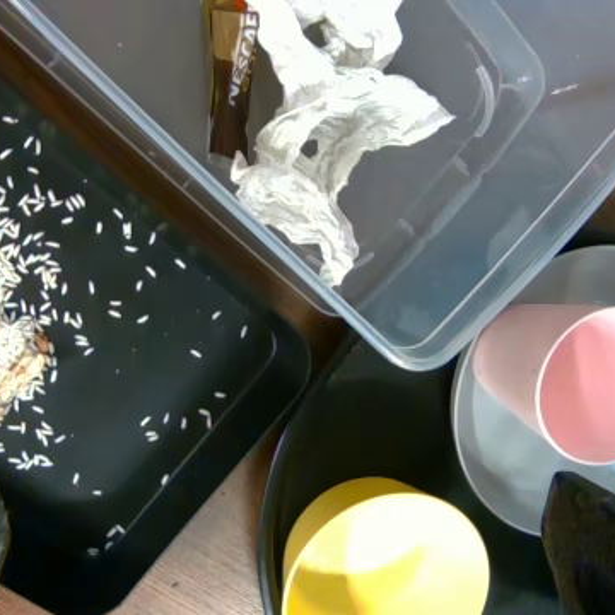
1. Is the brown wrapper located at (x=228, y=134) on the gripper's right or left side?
left
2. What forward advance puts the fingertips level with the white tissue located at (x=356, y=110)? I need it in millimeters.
about 235 mm
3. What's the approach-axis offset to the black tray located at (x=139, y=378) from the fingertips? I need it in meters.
about 0.184 m
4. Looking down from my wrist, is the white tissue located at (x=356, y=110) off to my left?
no
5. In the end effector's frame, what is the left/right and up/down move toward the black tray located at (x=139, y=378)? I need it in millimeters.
left: 77 mm, down: 95 mm
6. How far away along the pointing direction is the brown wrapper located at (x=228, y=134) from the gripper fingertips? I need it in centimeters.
about 19.2 cm
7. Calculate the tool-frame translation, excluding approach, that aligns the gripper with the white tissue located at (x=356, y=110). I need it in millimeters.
right: 39 mm, up: 38 mm
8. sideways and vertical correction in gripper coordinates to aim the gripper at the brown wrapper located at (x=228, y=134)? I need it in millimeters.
left: 24 mm, up: 33 mm
